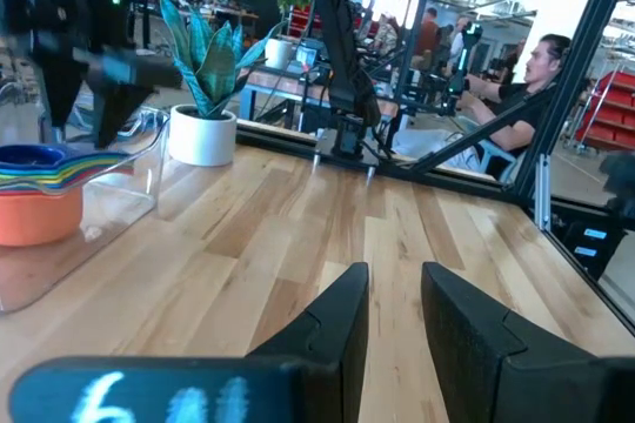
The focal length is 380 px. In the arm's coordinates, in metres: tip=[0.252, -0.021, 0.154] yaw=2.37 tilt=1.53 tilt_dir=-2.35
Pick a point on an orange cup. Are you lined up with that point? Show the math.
Orange cup: at (34, 219)
Spot straight below the gripper: below the image
Error right in the image ≈ -0.277 m
Error up in the image ≈ 0.204 m
Image right, in the arm's axes = (cos(yaw), sin(yaw)) = (cos(2.37), sin(2.37)) = (-0.717, 0.697)
Image up, in the arm's axes = (-sin(yaw), cos(yaw)) = (-0.697, -0.717)
Move = error right * image right + error up * image up = -0.277 * (-0.717, 0.697) + 0.204 * (-0.697, -0.717) = (0.056, -0.339) m
Target = tip + move = (0.252, -0.021) + (0.056, -0.339) = (0.308, -0.360) m
Distance to move = sqrt(0.056^2 + (-0.339)^2) = 0.344 m
Lined up (within 0.02 m)? 0.344 >= 0.02, so no
